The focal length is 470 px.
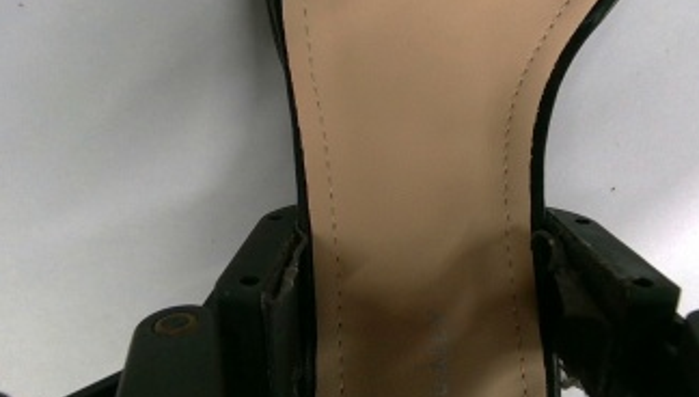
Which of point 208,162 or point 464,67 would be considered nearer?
point 464,67

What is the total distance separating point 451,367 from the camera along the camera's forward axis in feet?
0.272

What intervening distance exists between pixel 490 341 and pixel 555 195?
60 mm

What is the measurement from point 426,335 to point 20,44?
0.368ft

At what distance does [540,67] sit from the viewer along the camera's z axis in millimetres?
86

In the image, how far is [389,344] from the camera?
8.4 cm

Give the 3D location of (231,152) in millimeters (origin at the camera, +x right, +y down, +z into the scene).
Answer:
(-29, -12, 122)

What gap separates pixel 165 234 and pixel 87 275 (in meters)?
0.024

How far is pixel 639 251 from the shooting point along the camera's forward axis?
0.132 meters

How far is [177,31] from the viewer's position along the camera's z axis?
0.115 m

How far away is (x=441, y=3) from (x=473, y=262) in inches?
1.90

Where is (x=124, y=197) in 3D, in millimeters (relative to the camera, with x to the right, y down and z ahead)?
(-57, 0, 124)

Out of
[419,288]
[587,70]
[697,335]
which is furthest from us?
[587,70]

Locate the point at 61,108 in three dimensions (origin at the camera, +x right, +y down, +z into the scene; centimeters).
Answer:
(-6.9, -2.1, 11.9)

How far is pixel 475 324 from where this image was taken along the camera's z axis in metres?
0.084

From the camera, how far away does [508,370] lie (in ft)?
0.271

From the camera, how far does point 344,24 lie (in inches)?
3.41

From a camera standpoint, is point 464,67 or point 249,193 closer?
point 464,67

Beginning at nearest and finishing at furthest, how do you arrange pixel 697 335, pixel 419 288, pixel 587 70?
1. pixel 697 335
2. pixel 419 288
3. pixel 587 70

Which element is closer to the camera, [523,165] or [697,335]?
[697,335]

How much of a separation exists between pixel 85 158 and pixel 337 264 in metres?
0.075

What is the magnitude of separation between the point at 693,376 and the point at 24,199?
0.475 feet

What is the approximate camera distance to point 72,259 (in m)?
0.127
